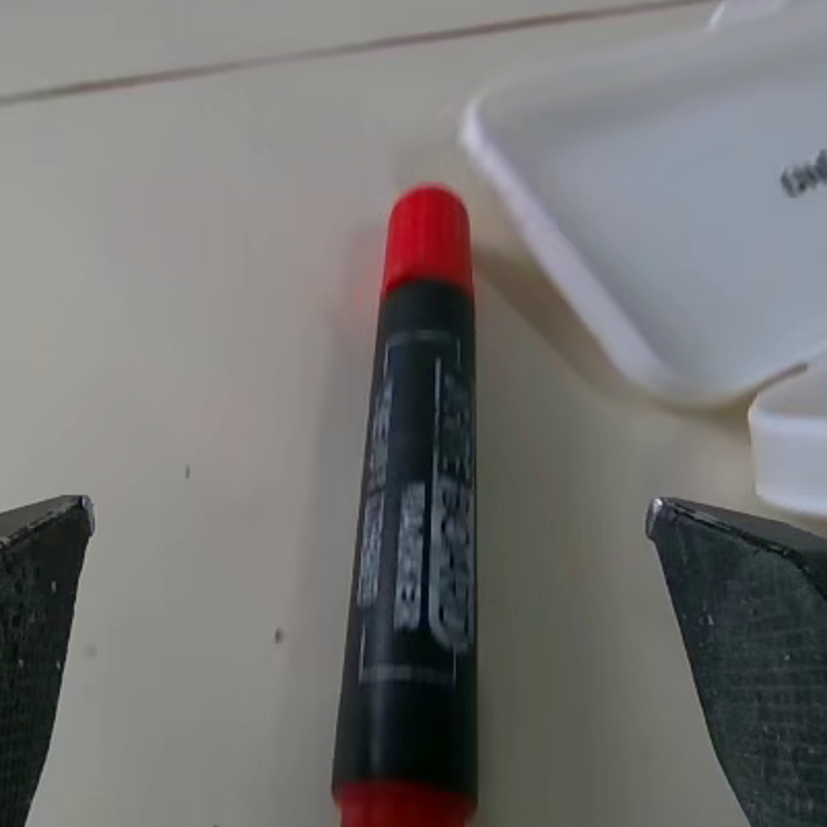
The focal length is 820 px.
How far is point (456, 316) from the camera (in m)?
0.150
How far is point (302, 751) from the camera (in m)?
0.117
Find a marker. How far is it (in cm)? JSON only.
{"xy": [407, 724], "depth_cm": 10.9}
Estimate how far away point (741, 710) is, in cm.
8.1
